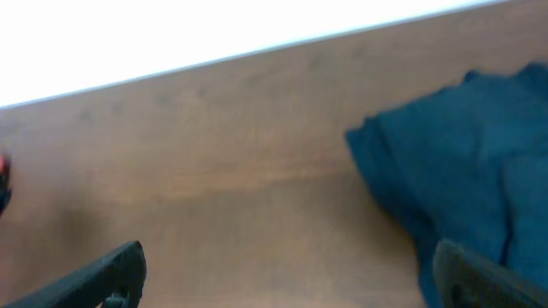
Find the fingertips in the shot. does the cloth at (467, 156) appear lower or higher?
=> Higher.
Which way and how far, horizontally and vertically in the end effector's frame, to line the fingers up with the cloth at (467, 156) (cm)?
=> 24 centimeters to the right, 9 centimeters down.
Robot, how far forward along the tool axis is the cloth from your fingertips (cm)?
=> 29 centimeters.
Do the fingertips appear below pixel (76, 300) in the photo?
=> No.
